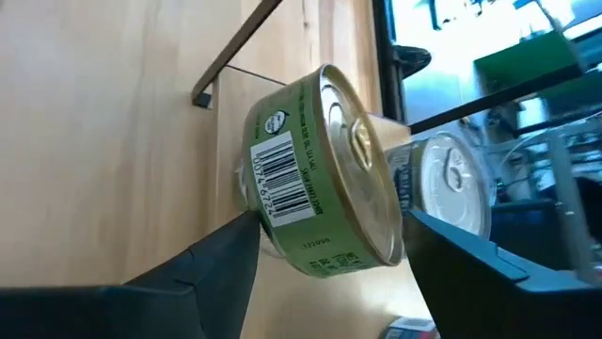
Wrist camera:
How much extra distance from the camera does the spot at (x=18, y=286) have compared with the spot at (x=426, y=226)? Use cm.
Around 5.2 cm.
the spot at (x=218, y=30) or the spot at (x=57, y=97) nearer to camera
The spot at (x=57, y=97).
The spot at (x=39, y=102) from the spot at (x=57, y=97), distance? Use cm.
Around 0.9 cm.
